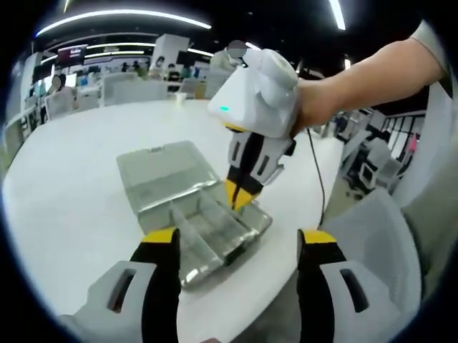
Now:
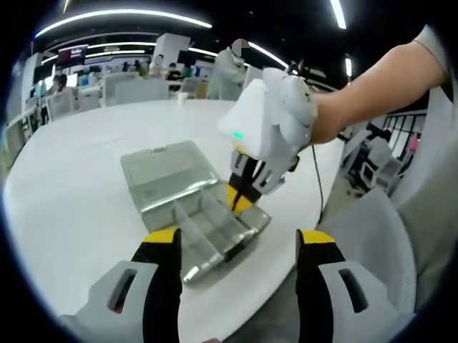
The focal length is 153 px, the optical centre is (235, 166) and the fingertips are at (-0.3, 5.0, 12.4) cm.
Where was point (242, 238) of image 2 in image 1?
[242, 240]
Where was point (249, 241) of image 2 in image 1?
[249, 243]
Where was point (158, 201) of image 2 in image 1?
[155, 202]
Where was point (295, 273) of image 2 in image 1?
[296, 273]
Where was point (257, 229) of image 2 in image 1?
[258, 230]
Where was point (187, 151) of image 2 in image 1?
[186, 151]
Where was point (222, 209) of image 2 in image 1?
[222, 211]
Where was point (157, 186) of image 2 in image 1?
[154, 187]
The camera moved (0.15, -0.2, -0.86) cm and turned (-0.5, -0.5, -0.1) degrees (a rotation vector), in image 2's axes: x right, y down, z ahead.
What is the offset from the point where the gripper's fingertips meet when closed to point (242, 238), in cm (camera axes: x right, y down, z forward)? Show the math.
In image 1: (242, 240)
Lens distortion: small
Without the rotation = (242, 240) rotated by (0.5, 0.5, 0.1) degrees = (243, 238)
Parallax in x = 243 - 242 = 1 px, too small to triangulate
Depth by eye ≈ 18.9 cm
Right of the camera ≈ 0.9 cm
Down from the camera ≈ 9.7 cm
Offset = (right, down, depth) - fingertips = (0.9, 9.7, 18.9) - (-0.3, 5.0, 12.4) = (1.2, 4.7, 6.5) cm
Between the fingers? no
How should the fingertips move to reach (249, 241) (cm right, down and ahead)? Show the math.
In image 1: (249, 243)
Lens distortion: small
Without the rotation = (249, 243) rotated by (0.5, 0.5, 0.1) degrees = (250, 241)
Parallax in x = 250 - 249 = 1 px, too small to triangulate
Depth by eye ≈ 19.3 cm
Right of the camera ≈ 1.9 cm
Down from the camera ≈ 10.4 cm
Offset = (right, down, depth) - fingertips = (1.9, 10.4, 19.3) - (-0.3, 5.0, 12.4) = (2.2, 5.4, 6.9) cm
Between the fingers? no
